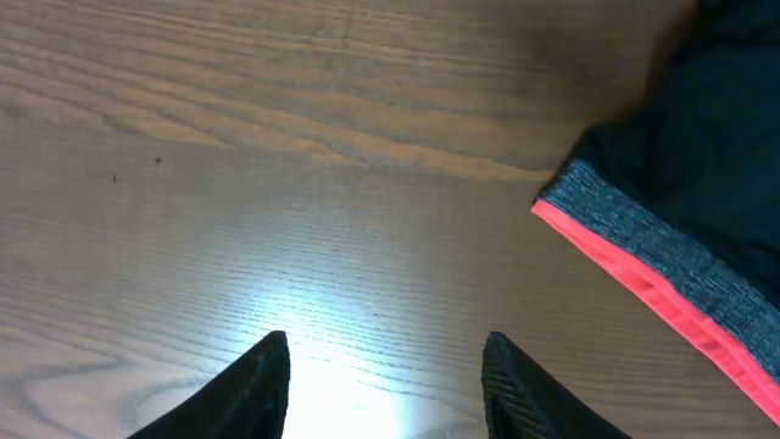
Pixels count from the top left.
[request] How far forward of the tool tip is the hemmed pink cloth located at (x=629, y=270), along the tool axis?
[A] 16 centimetres
[B] 72 centimetres
[C] 35 centimetres
[reply] [A]
[request] I need to center on the hemmed pink cloth. Shift left or right?
[A] right
[B] left
[reply] [A]
